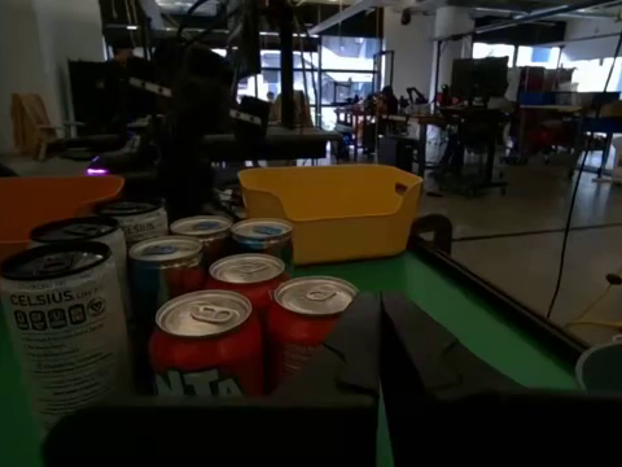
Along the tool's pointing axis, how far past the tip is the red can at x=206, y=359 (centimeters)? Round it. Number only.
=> 9
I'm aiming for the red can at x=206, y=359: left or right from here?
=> left
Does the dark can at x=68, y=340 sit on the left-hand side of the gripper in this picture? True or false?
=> true
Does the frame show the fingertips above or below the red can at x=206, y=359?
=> above
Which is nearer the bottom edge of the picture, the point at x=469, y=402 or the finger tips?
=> the point at x=469, y=402
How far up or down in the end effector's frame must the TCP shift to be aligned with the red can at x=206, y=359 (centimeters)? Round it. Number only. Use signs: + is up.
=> -8
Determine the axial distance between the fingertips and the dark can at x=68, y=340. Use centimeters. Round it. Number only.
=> 9
